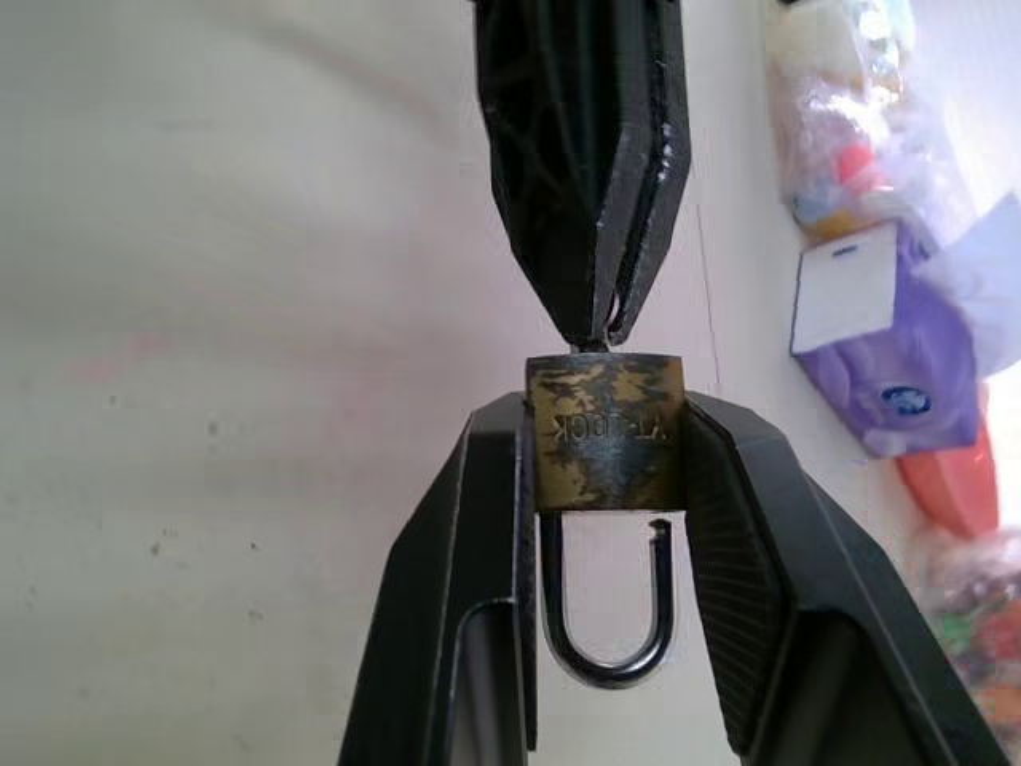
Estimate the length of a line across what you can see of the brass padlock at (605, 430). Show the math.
True span ~ 2.2 cm
Opposite edges: (605, 353), (607, 509)
Span in the image = sqrt((607 - 605)**2 + (509 - 353)**2) = 156 px
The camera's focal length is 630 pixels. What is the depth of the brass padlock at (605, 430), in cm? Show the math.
Distance = focal length * true span / span in the image = 630 * 2.2 / 156 = 8.9 cm
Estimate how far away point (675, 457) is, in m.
0.090
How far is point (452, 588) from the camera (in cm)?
6.0
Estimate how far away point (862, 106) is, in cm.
38.2
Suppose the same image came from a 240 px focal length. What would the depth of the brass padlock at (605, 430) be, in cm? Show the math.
Distance = focal length * true span / span in the image = 240 * 2.2 / 156 = 3.4 cm
